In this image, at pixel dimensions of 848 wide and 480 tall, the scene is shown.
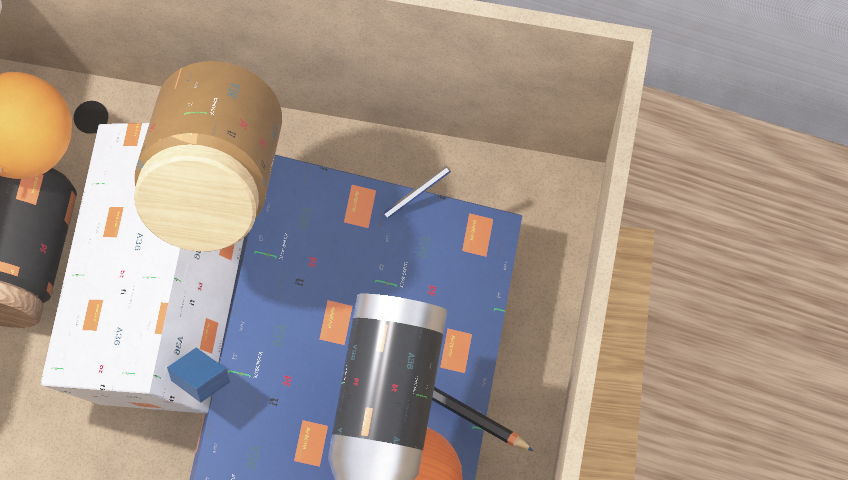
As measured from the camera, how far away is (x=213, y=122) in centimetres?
121.6

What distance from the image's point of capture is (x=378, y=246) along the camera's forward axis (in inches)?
53.84

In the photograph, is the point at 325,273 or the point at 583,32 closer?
the point at 583,32

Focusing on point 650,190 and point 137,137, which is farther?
point 650,190

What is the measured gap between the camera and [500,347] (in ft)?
4.655

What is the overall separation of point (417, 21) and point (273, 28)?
0.361 ft

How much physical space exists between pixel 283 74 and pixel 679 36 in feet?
1.472

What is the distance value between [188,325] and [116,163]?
129 mm

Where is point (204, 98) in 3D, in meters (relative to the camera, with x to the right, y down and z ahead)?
(-0.135, -0.087, 1.233)

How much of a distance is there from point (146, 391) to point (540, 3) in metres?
0.628

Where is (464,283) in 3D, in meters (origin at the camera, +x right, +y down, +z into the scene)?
(0.028, 0.030, 1.373)

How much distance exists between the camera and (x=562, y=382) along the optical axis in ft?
4.629

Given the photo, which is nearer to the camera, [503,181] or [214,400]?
[214,400]

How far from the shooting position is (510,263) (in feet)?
4.539

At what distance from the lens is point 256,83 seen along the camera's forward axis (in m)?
1.262

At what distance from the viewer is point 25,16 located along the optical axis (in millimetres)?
1401

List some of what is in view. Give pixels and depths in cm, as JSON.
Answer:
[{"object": "pencil", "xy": [479, 419], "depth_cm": 132.3}, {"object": "block", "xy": [198, 374], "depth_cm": 127.5}]

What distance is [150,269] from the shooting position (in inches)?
51.46
